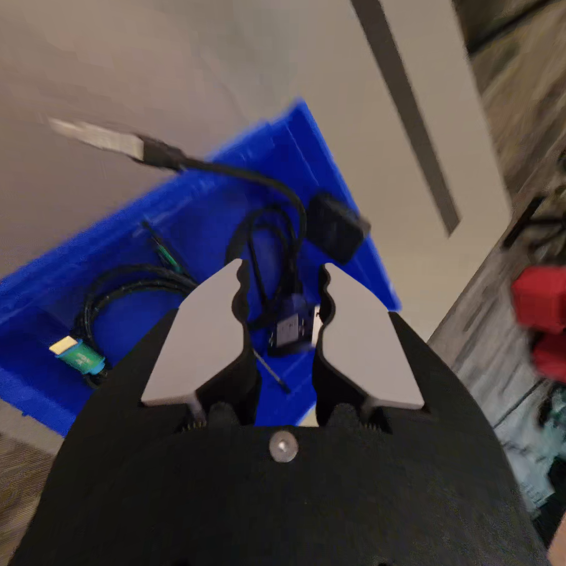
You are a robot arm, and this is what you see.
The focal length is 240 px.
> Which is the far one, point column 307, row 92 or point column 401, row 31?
point column 401, row 31
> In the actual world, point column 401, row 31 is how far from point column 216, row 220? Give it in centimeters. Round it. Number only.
37
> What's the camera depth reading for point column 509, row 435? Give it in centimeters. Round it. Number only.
239
